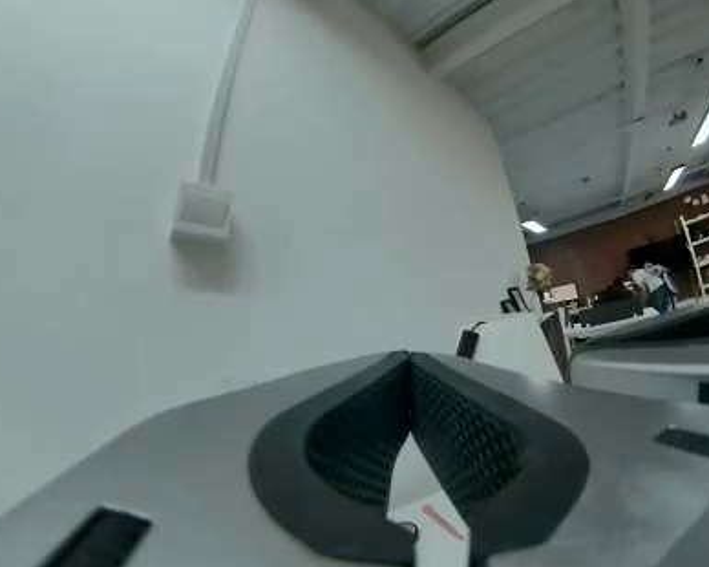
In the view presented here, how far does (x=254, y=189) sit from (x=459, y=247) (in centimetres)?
79.5

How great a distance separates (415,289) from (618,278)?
5.705 m

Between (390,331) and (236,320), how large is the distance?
1.193 ft

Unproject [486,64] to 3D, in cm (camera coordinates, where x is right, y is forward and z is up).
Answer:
(80.4, 125.7, 137.0)

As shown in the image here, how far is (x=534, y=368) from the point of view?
402mm

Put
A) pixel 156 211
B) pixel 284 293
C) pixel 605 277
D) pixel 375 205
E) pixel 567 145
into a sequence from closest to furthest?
pixel 156 211 < pixel 284 293 < pixel 375 205 < pixel 567 145 < pixel 605 277

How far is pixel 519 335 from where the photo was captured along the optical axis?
41.3 cm

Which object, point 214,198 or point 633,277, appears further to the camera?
point 633,277

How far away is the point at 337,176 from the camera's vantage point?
2.144ft

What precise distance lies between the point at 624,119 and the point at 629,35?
50.79 inches

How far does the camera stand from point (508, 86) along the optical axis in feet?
4.692

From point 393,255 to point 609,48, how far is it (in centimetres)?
212.7

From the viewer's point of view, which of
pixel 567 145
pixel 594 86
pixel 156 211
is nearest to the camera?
pixel 156 211

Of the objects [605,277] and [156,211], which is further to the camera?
[605,277]

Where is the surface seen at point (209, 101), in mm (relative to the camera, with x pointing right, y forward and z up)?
(-303, 453, 336)

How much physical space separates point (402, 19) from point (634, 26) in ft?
4.565

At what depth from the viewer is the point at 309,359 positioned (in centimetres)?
53.7

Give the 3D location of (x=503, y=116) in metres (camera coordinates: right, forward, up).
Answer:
(1.199, 1.763, 1.350)

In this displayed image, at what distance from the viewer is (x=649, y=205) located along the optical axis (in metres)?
3.297

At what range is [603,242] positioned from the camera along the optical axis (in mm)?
3998

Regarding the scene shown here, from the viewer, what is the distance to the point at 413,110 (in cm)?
99.3

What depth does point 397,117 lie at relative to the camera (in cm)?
88.9

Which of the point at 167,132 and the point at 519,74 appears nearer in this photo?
the point at 167,132
